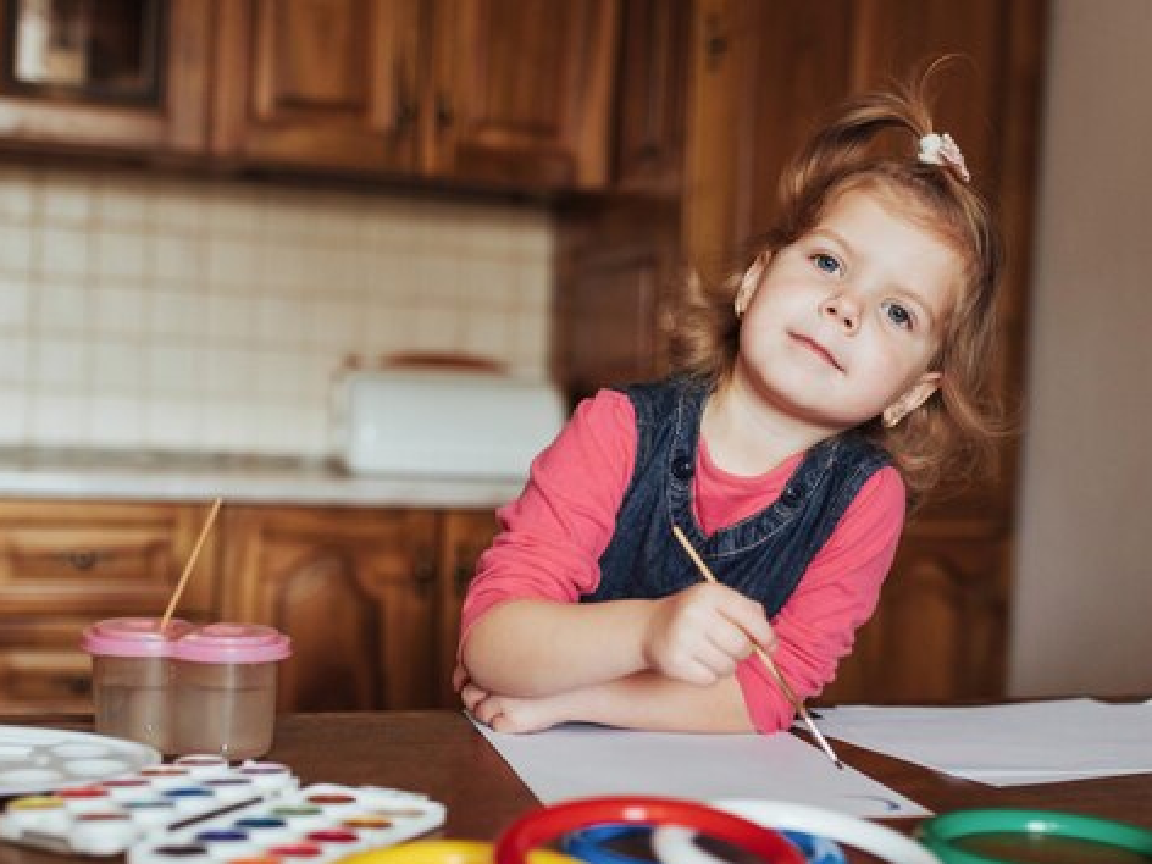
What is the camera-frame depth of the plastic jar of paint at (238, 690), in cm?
90.1
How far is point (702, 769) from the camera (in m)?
0.952
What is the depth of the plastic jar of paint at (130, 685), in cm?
91.4
